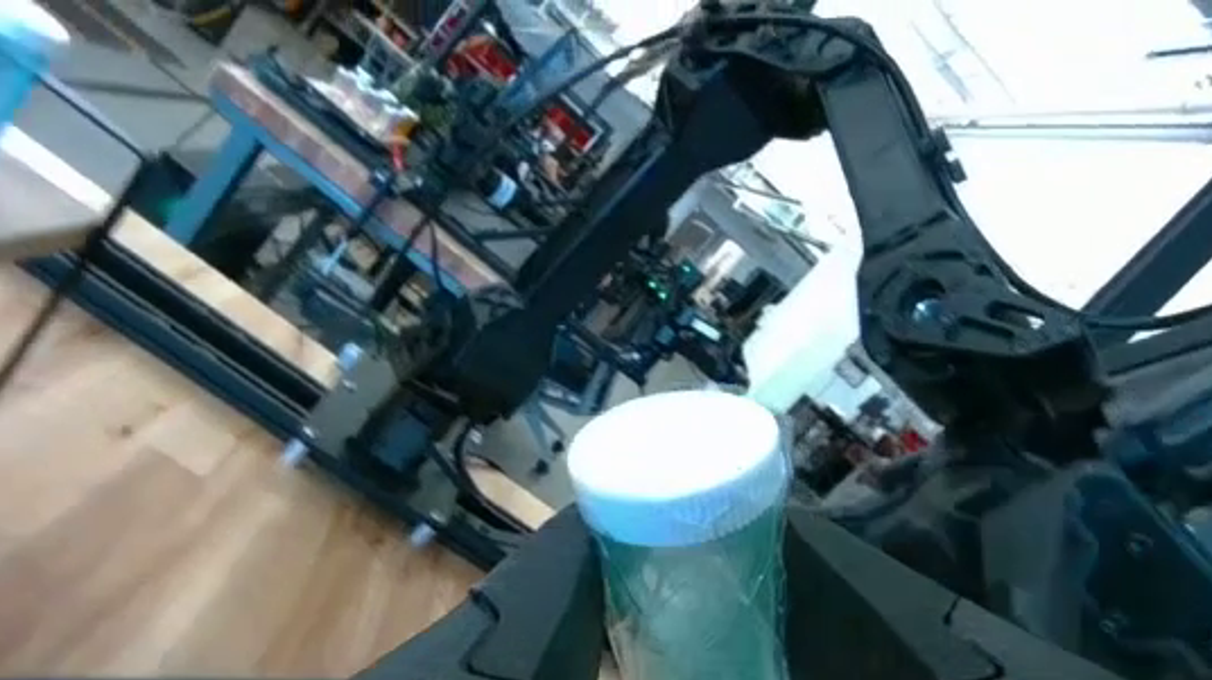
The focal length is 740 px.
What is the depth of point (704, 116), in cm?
41.9
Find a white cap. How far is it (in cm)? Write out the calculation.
Location: (677, 459)
Endpoints: (577, 495), (778, 442)
Size in the image = √((778 - 577)² + (495 - 442)²) = 208 px
Real size ≈ 2.7 cm
Depth = focal length × real size / size in the image = 740 × 2.7 / 208 = 9.6 cm
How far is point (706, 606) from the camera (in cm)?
9.7
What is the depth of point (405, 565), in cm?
50.4
